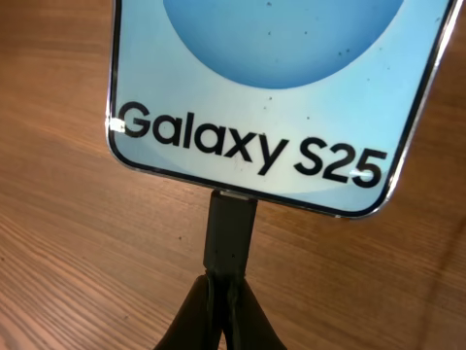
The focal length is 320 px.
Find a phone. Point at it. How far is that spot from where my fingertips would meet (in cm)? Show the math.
Where the fingertips would meet: pixel (221, 290), depth ≈ 9.5 cm
Phone: pixel (269, 88), depth ≈ 7.0 cm
Ahead = object depth - fingertip depth = 7.0 - 9.5 = -2.5 cm
Right of the fingertips ≈ 1.1 cm
Down from the fingertips ≈ -5.4 cm
Distance = √(ahead² + right² + down²) = √((-2.5)² + 1.1² + (-5.4)²) = 6.1 cm
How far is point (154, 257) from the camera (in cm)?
33.8
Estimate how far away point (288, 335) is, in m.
0.280
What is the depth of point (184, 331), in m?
0.061
